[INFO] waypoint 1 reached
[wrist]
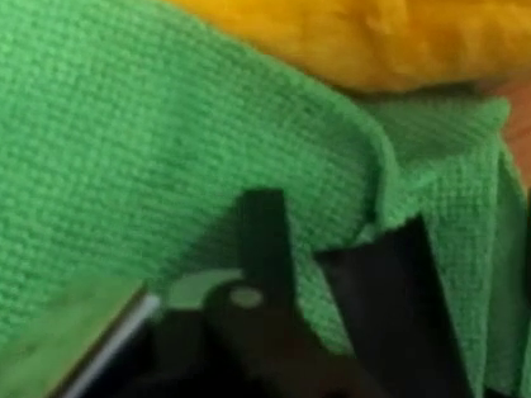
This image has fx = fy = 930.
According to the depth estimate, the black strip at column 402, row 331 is 18.0 cm from the camera.
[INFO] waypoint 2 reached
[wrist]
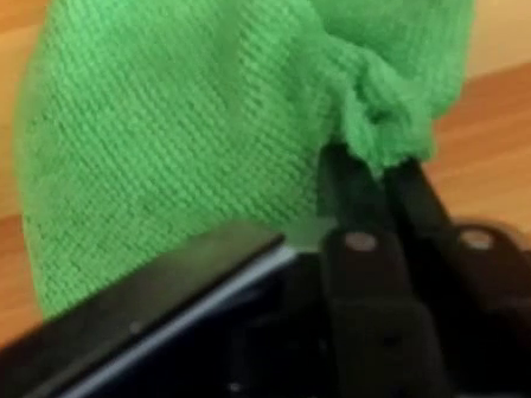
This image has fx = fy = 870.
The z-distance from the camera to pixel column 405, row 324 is 10.3 cm.
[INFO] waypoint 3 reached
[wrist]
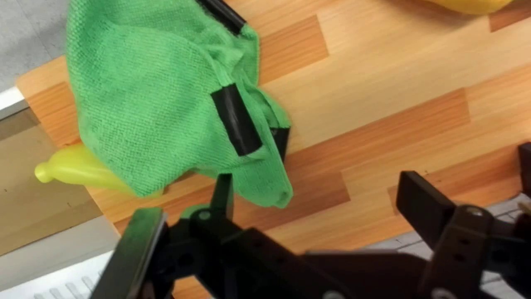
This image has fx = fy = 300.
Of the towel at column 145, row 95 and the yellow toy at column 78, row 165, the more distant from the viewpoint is the yellow toy.
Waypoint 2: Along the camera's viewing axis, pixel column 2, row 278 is 31.0 cm out.
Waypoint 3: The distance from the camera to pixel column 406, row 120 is 23.3 cm.
